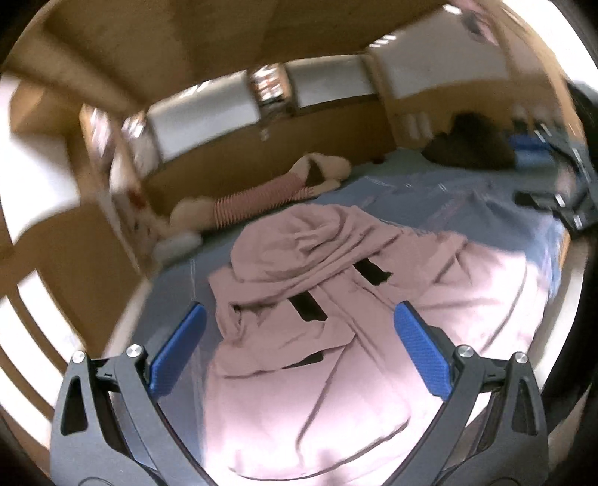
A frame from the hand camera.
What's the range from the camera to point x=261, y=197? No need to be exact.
117 cm.
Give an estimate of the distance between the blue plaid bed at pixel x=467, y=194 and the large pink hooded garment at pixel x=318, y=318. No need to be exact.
67 cm.
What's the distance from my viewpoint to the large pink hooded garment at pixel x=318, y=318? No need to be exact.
38 cm.
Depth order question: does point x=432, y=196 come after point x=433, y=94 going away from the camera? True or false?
False.
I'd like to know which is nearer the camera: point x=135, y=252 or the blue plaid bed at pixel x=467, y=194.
The blue plaid bed at pixel x=467, y=194.
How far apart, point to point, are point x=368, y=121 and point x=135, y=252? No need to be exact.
175 cm.
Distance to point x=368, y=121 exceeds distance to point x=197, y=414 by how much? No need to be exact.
129 cm.
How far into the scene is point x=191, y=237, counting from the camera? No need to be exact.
103 cm.
